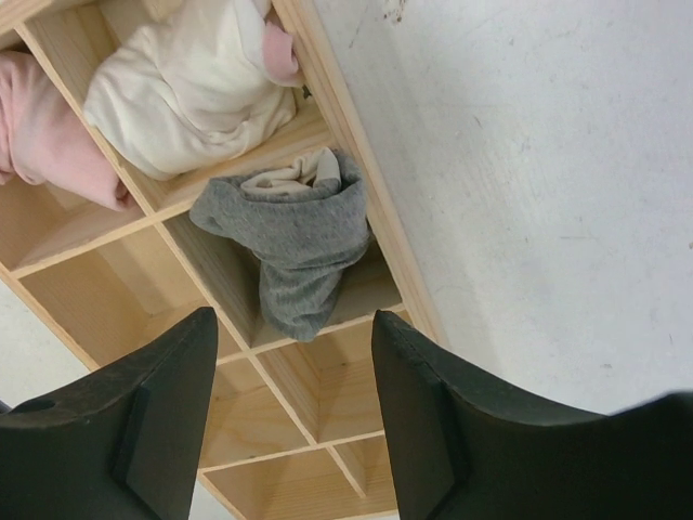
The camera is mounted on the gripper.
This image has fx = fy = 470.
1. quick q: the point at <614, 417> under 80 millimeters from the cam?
Yes.
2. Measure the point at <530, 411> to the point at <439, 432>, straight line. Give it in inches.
0.7
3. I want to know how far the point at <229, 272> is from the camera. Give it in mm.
205
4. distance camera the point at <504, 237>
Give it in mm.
239
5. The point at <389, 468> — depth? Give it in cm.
30.9
